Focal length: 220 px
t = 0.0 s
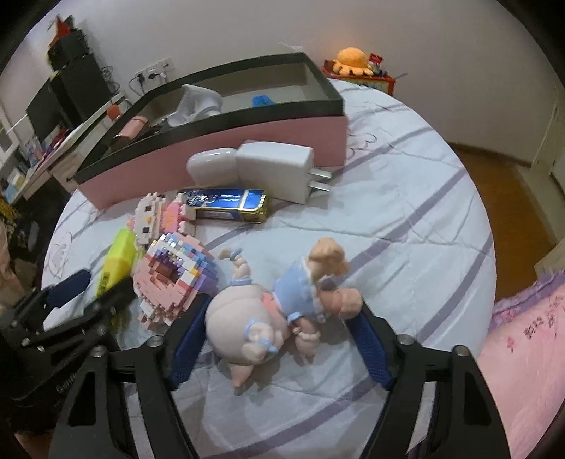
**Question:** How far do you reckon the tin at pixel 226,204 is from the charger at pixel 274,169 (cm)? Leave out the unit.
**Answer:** 4.1

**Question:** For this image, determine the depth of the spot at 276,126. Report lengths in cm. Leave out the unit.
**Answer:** 13.9

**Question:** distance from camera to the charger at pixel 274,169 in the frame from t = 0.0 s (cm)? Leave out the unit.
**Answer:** 13.6

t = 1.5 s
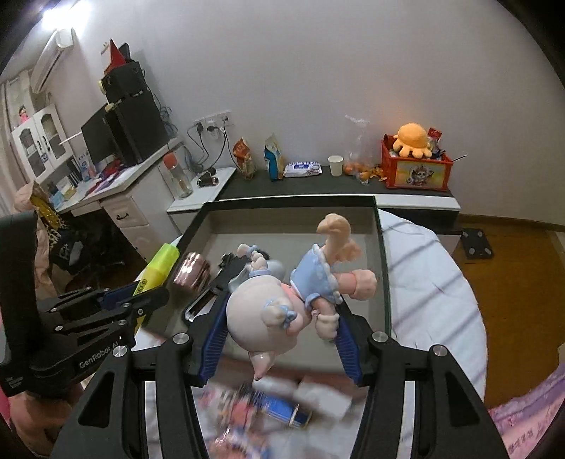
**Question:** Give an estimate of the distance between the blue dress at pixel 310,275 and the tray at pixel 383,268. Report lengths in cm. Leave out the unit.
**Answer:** 14.3

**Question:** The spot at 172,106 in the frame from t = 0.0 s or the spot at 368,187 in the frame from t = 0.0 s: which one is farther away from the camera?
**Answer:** spot at 172,106 in the frame from t = 0.0 s

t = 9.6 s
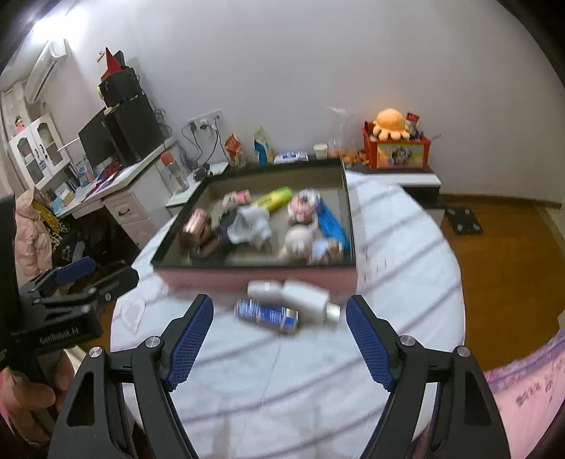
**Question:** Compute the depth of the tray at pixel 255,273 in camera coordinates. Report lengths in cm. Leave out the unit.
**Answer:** 24.1

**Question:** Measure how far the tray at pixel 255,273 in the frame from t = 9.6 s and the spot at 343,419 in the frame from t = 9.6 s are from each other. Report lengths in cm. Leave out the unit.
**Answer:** 18.2

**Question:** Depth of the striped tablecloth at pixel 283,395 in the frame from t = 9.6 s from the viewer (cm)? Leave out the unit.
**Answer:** 17.8

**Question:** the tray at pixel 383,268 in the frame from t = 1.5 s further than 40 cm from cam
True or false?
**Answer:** false

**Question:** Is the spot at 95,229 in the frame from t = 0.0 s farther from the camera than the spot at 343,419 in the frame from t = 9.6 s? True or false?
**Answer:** true

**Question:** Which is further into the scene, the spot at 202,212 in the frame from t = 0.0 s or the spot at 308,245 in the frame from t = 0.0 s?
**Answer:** spot at 202,212 in the frame from t = 0.0 s

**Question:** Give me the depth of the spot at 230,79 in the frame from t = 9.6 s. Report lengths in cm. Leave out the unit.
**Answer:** 91.8

